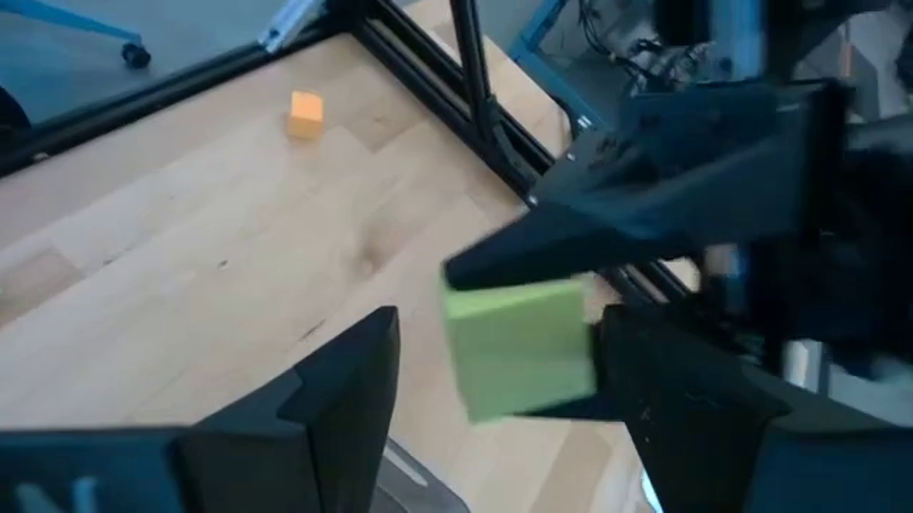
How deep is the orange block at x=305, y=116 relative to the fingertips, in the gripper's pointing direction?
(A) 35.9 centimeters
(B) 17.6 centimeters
A
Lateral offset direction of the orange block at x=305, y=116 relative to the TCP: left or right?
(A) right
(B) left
B
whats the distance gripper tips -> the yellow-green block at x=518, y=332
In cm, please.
0.5 centimeters
